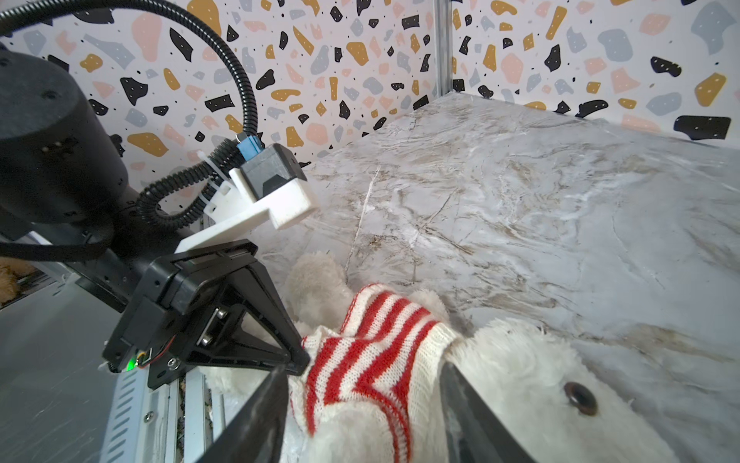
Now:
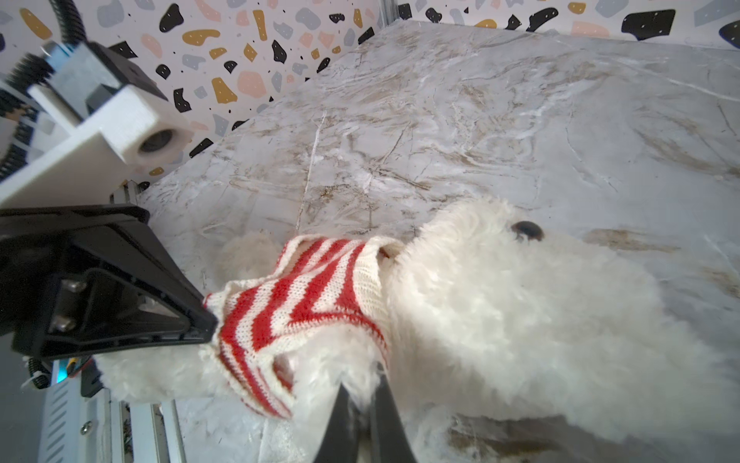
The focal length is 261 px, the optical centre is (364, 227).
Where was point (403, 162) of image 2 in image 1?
[448, 224]
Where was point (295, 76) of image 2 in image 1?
[354, 130]
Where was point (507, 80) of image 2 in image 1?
[554, 161]
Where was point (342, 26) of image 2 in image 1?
[400, 93]
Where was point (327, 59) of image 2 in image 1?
[384, 118]
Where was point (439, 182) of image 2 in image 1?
[483, 249]
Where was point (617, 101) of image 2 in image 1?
[667, 198]
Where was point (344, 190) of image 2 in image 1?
[392, 241]
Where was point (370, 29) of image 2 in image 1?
[425, 97]
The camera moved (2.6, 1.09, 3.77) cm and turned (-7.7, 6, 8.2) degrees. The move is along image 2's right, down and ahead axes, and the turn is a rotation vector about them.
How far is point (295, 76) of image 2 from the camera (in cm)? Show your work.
Same point in image 1: (354, 130)
Lens distortion: small, but non-square pixels can throw off triangulation
Depth by eye ≈ 63.9 cm
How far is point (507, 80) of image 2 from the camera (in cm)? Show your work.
Same point in image 1: (554, 161)
Lens distortion: small, but non-square pixels can throw off triangulation
Depth by eye ≈ 39.6 cm
